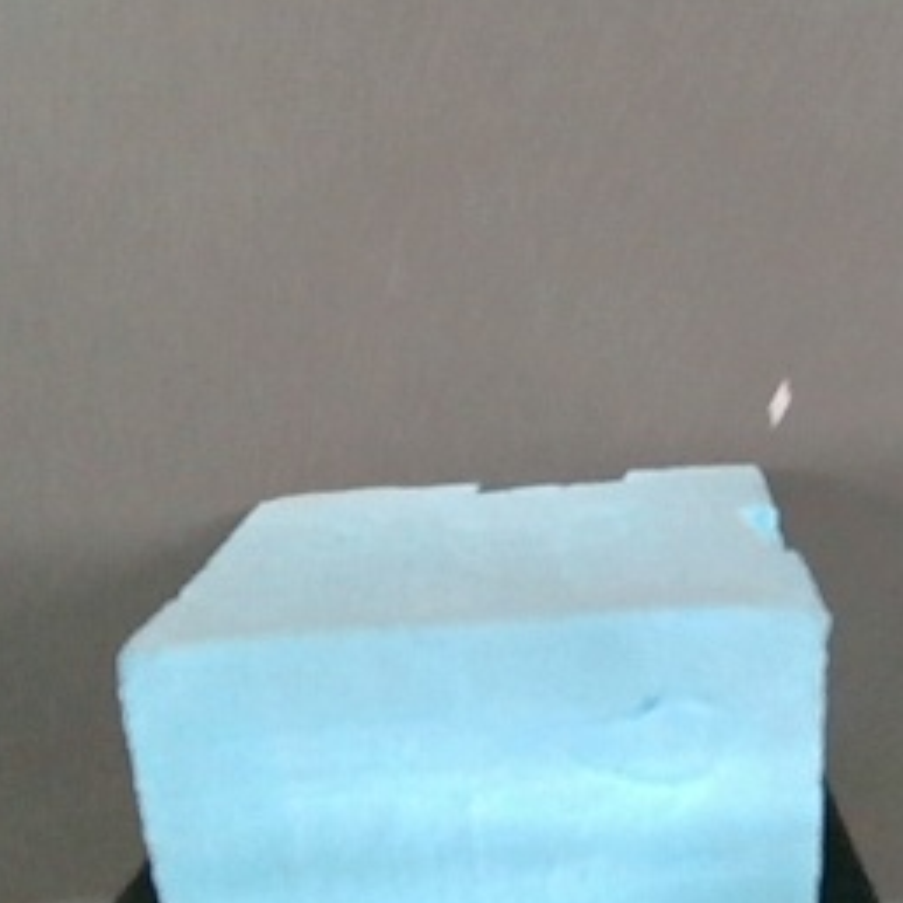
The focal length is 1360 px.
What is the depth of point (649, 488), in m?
0.174
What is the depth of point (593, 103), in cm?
17.9
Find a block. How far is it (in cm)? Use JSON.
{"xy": [474, 747], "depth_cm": 10.7}
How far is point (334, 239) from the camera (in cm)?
18.0
